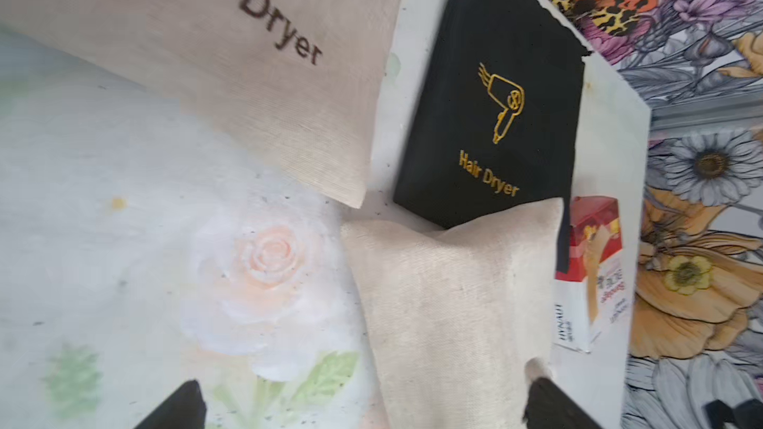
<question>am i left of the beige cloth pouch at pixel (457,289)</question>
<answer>Yep</answer>
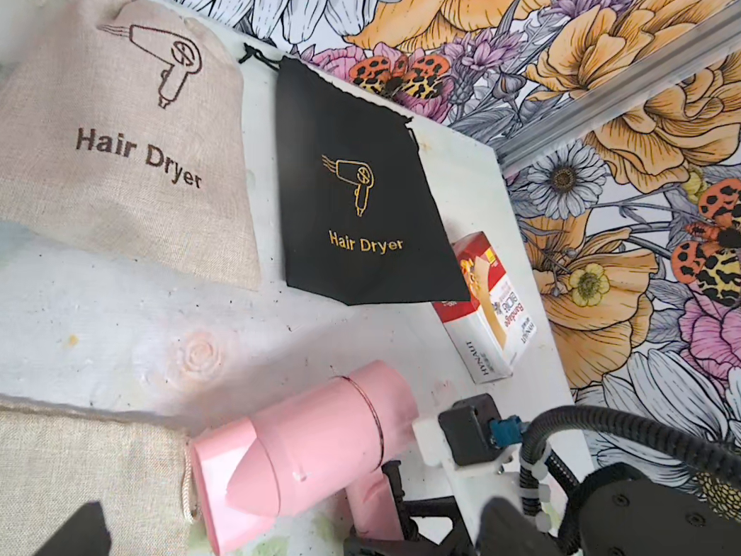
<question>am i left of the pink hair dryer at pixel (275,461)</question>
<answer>Nope</answer>
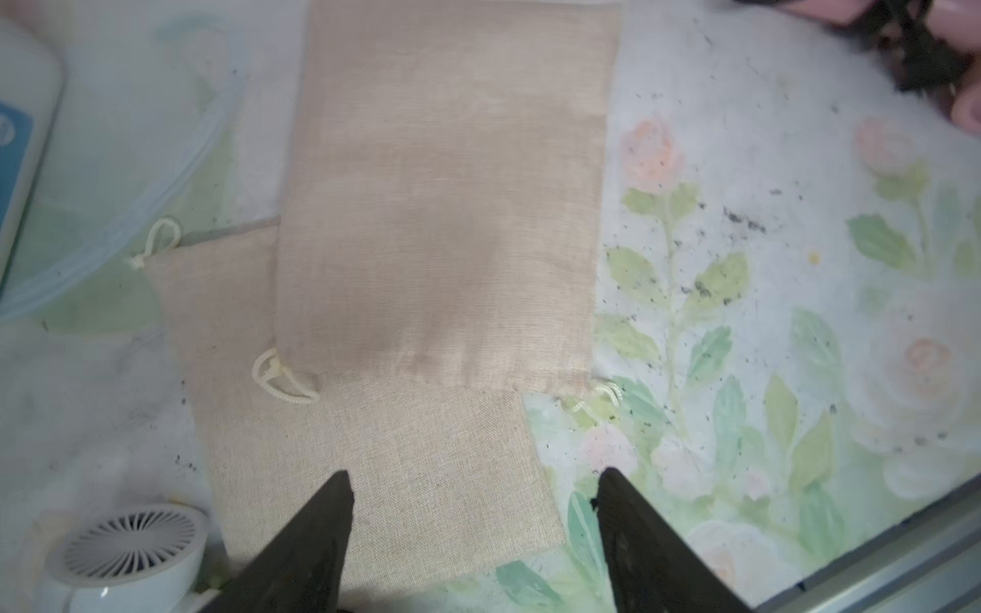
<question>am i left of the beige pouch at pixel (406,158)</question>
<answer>Nope</answer>
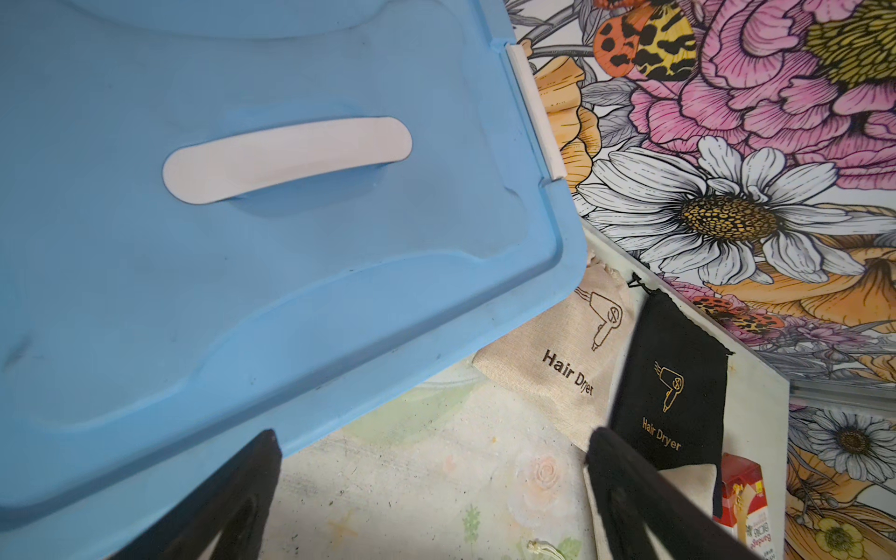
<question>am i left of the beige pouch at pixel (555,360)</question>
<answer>Yep</answer>
